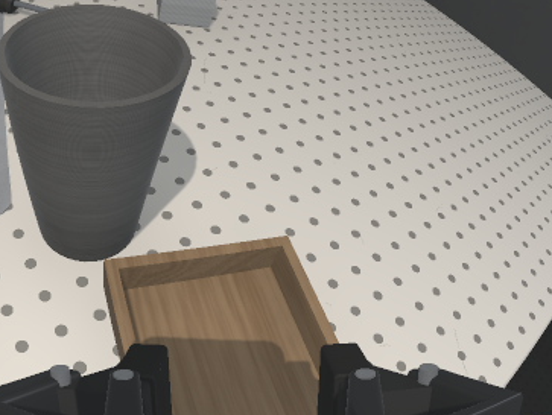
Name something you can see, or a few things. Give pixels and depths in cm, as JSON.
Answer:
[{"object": "cup", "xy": [90, 142], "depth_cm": 14.2}, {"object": "tray", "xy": [227, 341], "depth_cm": 19.9}]

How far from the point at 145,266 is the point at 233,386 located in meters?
0.063

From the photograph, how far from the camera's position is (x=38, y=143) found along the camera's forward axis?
0.467 feet

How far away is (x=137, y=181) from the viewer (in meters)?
0.175

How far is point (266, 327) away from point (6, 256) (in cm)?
12.6

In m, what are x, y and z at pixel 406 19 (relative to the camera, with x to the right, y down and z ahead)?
(0.176, -0.247, 0.568)

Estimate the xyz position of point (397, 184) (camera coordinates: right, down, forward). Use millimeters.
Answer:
(85, -15, 317)

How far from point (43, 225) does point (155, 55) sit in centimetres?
9.0

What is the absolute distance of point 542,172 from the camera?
408mm

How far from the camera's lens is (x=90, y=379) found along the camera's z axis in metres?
0.096

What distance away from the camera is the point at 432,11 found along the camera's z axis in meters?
0.638

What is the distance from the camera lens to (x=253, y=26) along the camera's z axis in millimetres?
412

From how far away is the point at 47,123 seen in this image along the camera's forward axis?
0.133 m

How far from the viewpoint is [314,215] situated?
0.893 ft
